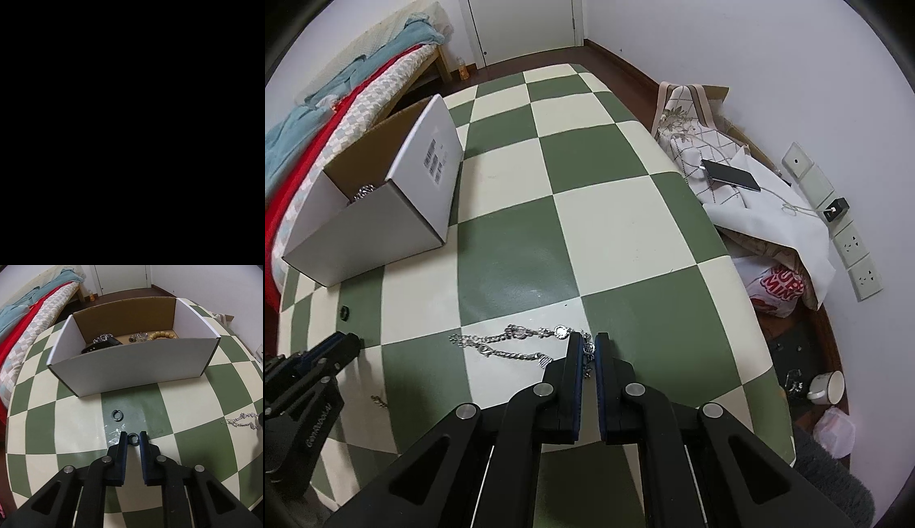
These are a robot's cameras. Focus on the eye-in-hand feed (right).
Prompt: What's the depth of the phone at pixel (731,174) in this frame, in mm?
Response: 489 millimetres

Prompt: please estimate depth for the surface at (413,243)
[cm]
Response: 14.5 centimetres

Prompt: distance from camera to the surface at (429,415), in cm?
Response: 11.2 centimetres

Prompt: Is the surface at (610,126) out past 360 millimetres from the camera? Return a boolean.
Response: false

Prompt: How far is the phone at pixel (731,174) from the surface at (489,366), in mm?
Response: 612 millimetres

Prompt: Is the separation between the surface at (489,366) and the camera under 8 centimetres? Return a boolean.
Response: false

